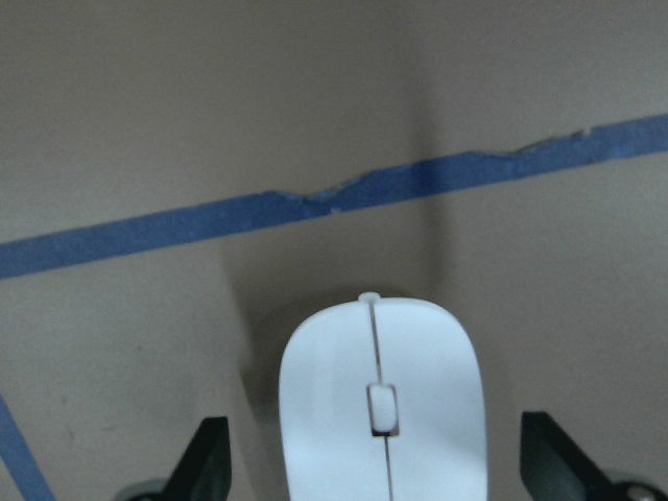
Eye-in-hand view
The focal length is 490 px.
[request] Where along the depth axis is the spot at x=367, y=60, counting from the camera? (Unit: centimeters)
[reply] 12.1 cm
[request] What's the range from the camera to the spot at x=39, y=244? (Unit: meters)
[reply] 0.134 m
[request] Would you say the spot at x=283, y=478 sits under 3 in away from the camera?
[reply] no
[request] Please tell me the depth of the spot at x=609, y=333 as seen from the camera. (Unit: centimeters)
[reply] 15.2 cm
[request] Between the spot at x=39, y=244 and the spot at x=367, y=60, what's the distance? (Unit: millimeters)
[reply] 102 mm
